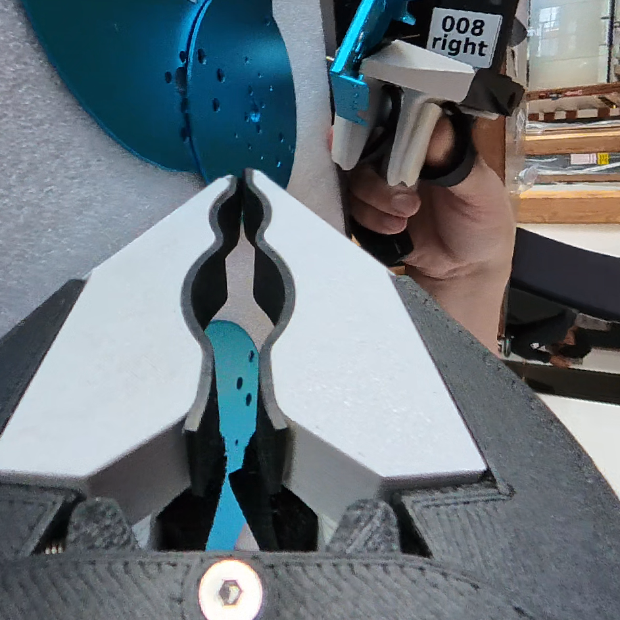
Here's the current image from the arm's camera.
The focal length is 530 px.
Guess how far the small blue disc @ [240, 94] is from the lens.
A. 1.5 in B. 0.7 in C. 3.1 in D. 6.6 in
D

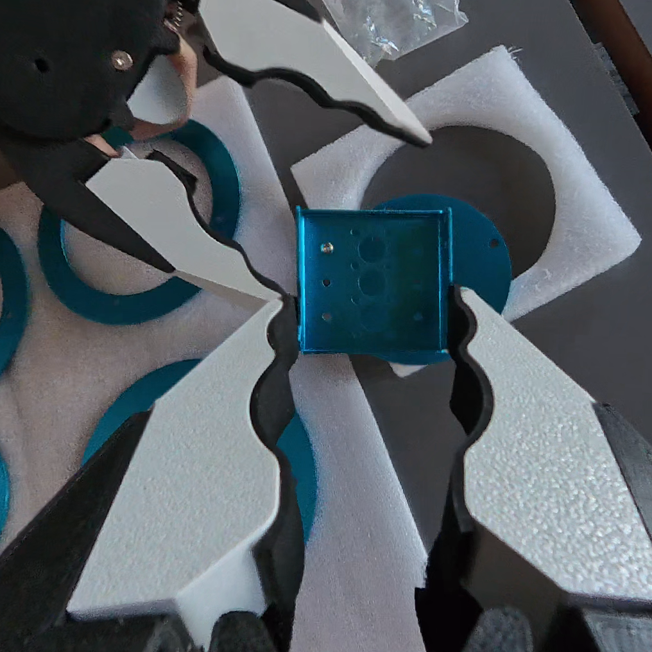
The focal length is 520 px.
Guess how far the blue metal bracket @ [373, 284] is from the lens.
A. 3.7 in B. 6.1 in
B

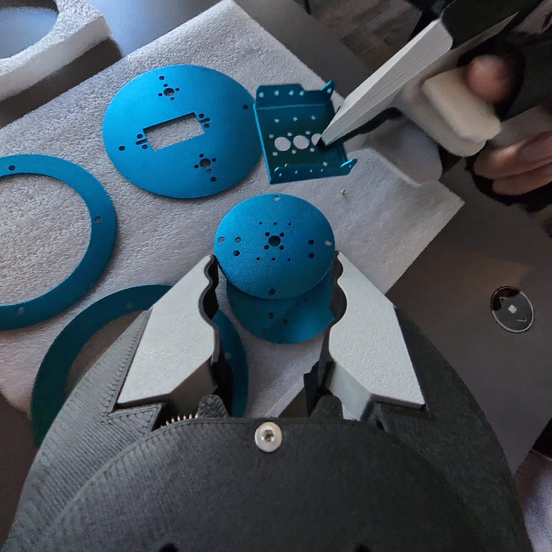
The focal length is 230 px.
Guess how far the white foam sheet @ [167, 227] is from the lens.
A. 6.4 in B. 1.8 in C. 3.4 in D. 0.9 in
A

